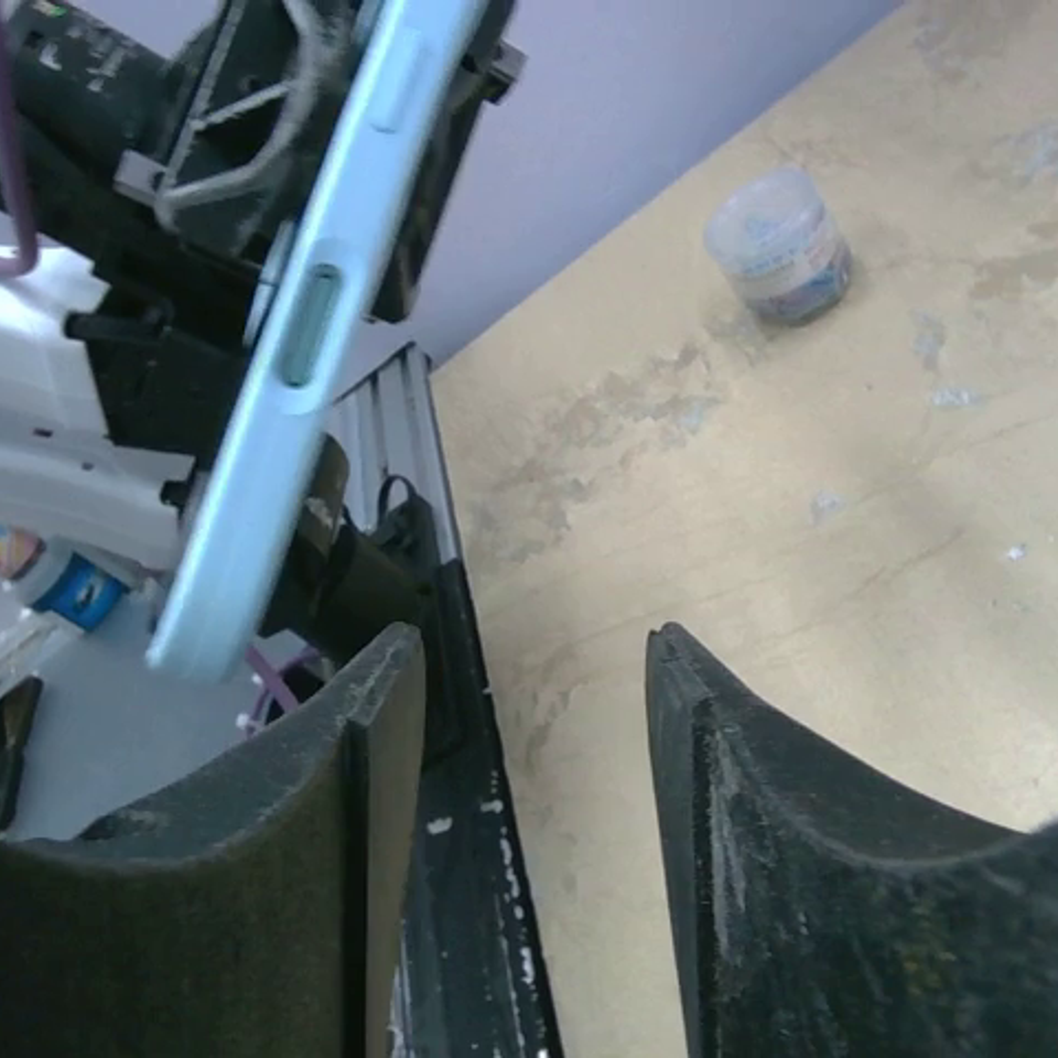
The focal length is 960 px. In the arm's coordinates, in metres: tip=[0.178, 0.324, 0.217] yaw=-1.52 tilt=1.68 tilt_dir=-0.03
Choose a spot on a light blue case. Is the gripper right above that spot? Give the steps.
Light blue case: pixel (329, 276)
Going straight down, the gripper lands at: (972, 1027)
Offset right in the picture ≈ 0.004 m
Offset up in the picture ≈ 0.028 m
Picture right, in the arm's axes = (cos(yaw), sin(yaw)) = (cos(-1.52), sin(-1.52)) = (0.051, -0.999)
Picture up, in the arm's axes = (-sin(yaw), cos(yaw)) = (0.999, 0.051)
Move = offset right × picture right + offset up × picture up = 0.004 × (0.051, -0.999) + 0.028 × (0.999, 0.051) = (0.028, -0.003) m
Target = tip + move = (0.178, 0.324) + (0.028, -0.003) = (0.206, 0.321) m
Distance to move = √(0.028² + (-0.003)²) = 0.028 m
Lined up (within 0.02 m)? 0.028 ≥ 0.02, so no
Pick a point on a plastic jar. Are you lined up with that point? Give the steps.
Plastic jar: pixel (770, 236)
Going straight down, the gripper lands at: (972, 1027)
Offset right in the picture ≈ 0.035 m, after correcting for the viewing angle (in raw pixels, the point is left of the landing spot)
Offset up in the picture ≈ 0.329 m
Picture right, in the arm's axes = (cos(yaw), sin(yaw)) = (cos(-1.52), sin(-1.52)) = (0.051, -0.999)
Picture up, in the arm's axes = (-sin(yaw), cos(yaw)) = (0.999, 0.051)
Move = offset right × picture right + offset up × picture up = 0.035 × (0.051, -0.999) + 0.329 × (0.999, 0.051) = (0.330, -0.018) m
Target = tip + move = (0.178, 0.324) + (0.330, -0.018) = (0.508, 0.306) m
Distance to move = √(0.330² + (-0.018)²) = 0.330 m
Lined up (within 0.02 m)? 0.330 ≥ 0.02, so no
